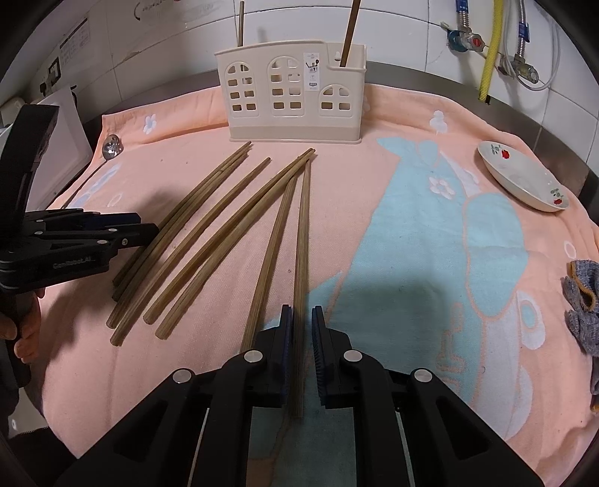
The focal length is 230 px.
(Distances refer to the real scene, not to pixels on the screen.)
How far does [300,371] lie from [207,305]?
2.77 inches

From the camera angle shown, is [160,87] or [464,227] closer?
[464,227]

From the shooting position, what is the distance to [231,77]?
0.740 ft

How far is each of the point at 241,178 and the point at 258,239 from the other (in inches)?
3.74

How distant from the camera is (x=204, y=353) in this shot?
11.6cm

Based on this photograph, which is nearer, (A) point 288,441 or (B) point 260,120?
(A) point 288,441

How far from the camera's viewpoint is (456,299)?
0.128m

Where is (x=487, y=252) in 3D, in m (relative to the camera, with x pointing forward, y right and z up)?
(0.150, 0.164, 0.002)

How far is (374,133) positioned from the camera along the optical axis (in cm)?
30.7

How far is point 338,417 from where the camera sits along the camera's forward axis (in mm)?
92

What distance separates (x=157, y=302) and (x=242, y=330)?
65mm

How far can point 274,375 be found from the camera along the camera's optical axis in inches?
2.81

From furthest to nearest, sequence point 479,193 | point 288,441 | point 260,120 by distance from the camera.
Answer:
point 260,120 → point 479,193 → point 288,441

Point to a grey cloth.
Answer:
(580, 295)

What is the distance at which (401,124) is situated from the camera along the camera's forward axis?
0.321 metres

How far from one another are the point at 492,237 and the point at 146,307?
297 millimetres

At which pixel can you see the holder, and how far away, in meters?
(292, 100), 0.243 meters

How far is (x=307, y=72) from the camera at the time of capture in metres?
0.211

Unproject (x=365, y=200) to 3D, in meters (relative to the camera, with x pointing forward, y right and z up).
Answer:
(0.197, 0.060, 0.048)

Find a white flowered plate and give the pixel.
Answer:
[520, 180]
